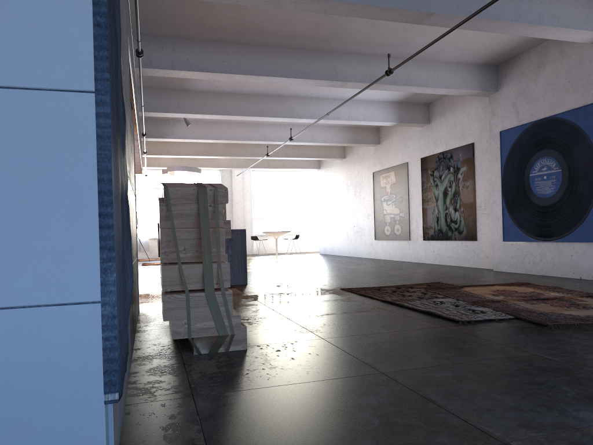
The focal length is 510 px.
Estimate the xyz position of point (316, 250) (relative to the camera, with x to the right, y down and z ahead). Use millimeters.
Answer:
(-86, 788, 23940)

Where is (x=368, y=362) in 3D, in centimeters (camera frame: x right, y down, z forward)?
(32, 83, 332)

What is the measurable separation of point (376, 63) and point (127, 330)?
8.00 m

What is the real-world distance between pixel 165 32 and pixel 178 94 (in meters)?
3.13

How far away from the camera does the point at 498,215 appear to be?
393 inches

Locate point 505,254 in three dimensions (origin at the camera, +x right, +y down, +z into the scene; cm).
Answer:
(358, 39, 980)

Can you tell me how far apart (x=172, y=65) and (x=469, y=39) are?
4835 millimetres

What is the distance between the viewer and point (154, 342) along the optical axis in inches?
165

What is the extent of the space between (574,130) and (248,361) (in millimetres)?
6981

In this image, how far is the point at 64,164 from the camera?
168cm

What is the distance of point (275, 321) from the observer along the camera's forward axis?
502 centimetres

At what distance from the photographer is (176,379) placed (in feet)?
10.1

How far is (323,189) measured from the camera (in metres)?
20.6

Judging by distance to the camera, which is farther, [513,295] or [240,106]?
[240,106]

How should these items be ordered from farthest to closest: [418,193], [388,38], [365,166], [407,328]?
[365,166], [418,193], [388,38], [407,328]

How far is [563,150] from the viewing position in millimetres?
8365

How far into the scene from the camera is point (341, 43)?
8.48m

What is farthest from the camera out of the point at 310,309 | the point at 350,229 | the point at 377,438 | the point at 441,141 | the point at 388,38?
the point at 350,229

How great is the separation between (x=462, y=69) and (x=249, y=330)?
286 inches

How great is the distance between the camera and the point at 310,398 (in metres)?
2.64

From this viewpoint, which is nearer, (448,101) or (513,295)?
(513,295)

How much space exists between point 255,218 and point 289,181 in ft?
7.73

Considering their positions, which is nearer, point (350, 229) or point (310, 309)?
point (310, 309)
